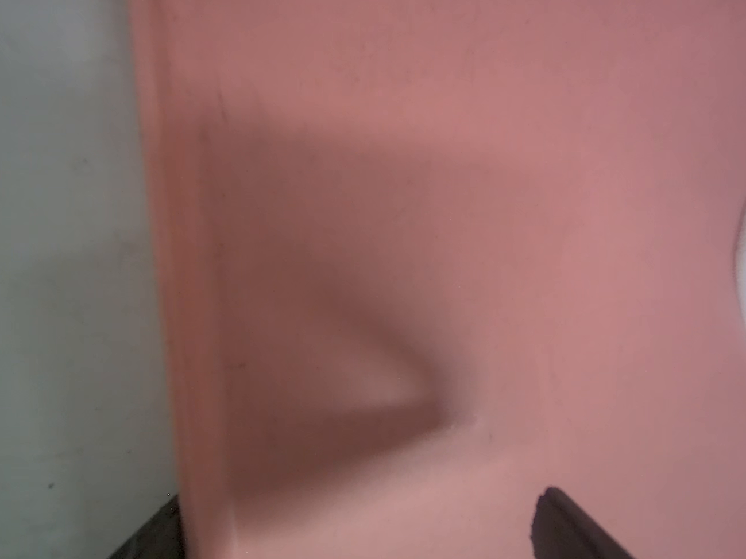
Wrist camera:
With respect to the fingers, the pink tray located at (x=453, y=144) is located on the right.
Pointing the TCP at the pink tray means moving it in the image up.
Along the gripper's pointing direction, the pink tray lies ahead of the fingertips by 5 centimeters.
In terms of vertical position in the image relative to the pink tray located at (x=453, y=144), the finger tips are further down.
